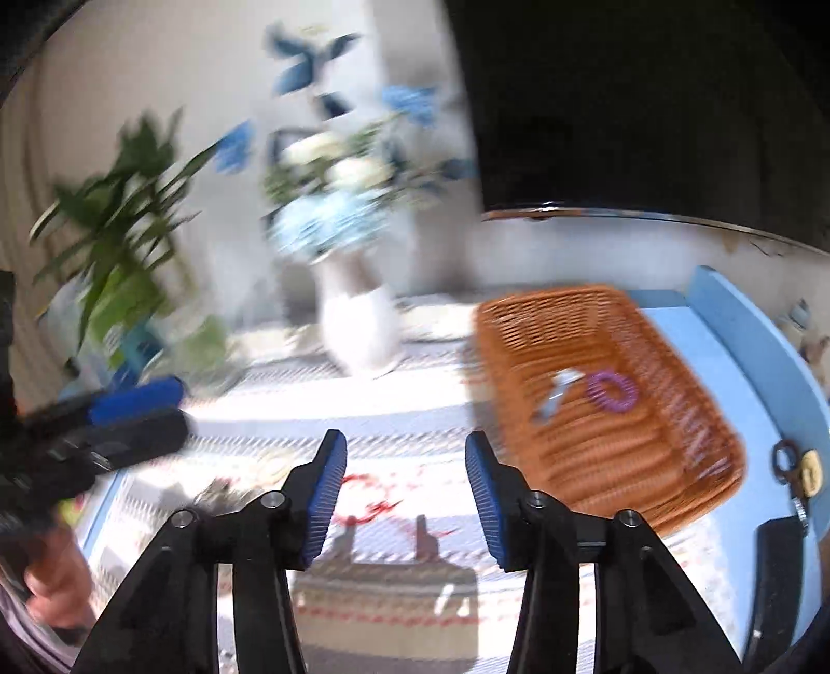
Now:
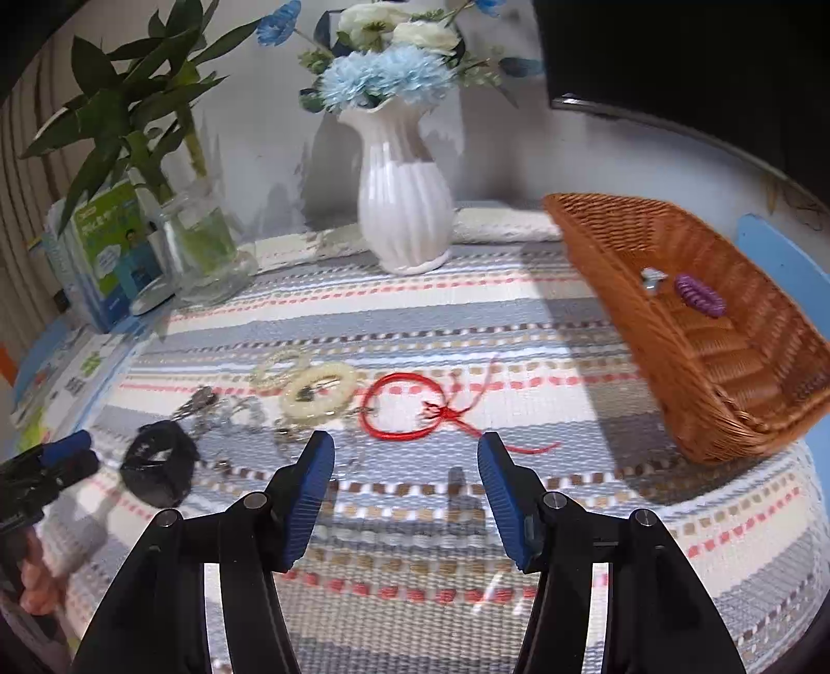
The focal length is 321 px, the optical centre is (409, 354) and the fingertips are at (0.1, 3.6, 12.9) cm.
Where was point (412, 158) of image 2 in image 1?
[360, 287]
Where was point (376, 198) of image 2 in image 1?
[334, 324]
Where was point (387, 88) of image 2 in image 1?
[328, 241]
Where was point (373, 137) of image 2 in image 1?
[325, 273]
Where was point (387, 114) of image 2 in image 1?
[333, 259]
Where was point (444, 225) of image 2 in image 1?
[391, 340]
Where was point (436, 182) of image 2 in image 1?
[382, 306]
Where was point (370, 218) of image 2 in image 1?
[330, 339]
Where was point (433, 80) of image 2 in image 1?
[369, 228]
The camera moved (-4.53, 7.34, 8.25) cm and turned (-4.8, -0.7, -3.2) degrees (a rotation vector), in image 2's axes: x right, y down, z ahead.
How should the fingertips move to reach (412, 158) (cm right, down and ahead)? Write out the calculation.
Match in image 1: (360, 287)
Lens distortion: too large to triangulate
Estimated depth: about 24.2 cm
Right of the camera: about 0.3 cm
Down from the camera: about -17.1 cm
From the fingertips = (right, down, depth) - fingertips = (0.3, -17.1, 24.2) - (0.1, 3.6, 12.9) = (0.2, -20.7, 11.3) cm
Is that point where the fingertips would close? no
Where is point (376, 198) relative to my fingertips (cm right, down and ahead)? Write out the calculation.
Match in image 1: (334, 324)
Lens distortion: too large to triangulate
Estimated depth: about 26.0 cm
Right of the camera: about -2.9 cm
Down from the camera: about -13.8 cm
From the fingertips = (right, down, depth) - fingertips = (-2.9, -13.8, 26.0) - (0.1, 3.6, 12.9) = (-3.0, -17.4, 13.1) cm
Is that point where the fingertips would close? no
